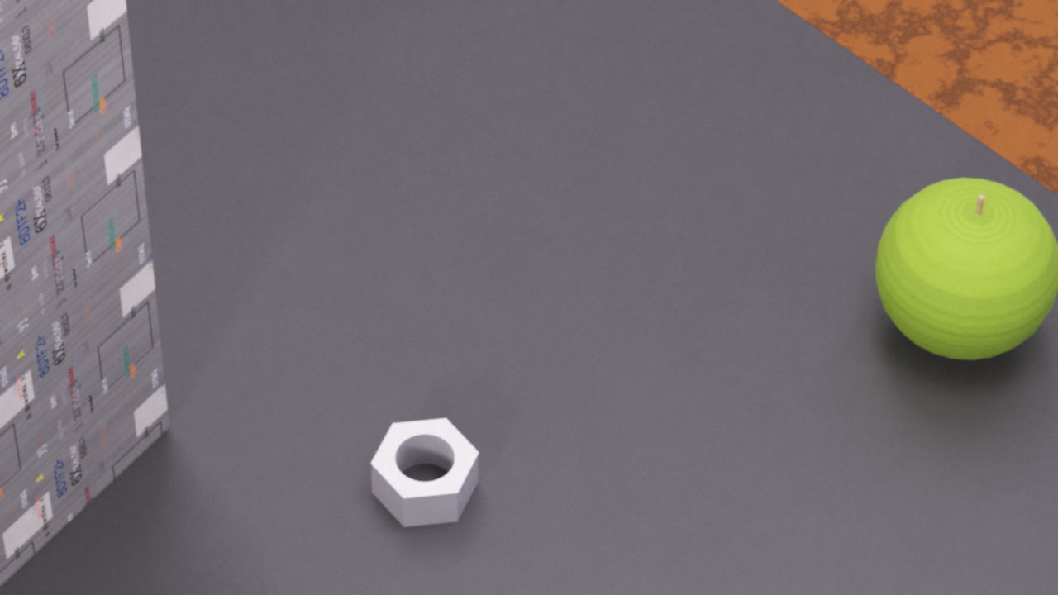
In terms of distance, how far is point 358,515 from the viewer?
135.0cm

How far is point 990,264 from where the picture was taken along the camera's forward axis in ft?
4.46

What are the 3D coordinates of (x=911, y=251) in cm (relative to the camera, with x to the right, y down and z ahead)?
(16.0, -1.9, 136.9)

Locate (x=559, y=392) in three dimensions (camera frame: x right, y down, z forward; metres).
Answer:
(0.013, 0.040, 1.394)

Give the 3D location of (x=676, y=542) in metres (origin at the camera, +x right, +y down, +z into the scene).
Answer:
(0.061, 0.101, 1.345)

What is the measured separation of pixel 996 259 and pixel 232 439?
32.8cm

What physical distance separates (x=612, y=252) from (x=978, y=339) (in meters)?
0.17

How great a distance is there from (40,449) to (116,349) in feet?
0.16

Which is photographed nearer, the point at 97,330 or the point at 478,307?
the point at 97,330

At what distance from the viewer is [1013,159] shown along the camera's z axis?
2693mm

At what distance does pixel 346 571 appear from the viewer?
1332 mm

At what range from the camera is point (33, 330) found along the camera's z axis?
1243 millimetres

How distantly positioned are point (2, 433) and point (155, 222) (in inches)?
8.26

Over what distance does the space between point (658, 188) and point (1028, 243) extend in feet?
0.61

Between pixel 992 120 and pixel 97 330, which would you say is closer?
pixel 97 330

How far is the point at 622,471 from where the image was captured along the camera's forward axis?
4.486 feet

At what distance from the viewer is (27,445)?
4.211ft

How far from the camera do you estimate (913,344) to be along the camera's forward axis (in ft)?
4.64

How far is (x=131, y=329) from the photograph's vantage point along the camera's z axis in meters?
1.31

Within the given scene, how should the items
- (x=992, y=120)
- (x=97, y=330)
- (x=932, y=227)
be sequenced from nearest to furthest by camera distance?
(x=97, y=330)
(x=932, y=227)
(x=992, y=120)

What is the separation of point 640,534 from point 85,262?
26.1 centimetres

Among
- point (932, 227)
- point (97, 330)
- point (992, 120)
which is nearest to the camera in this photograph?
point (97, 330)
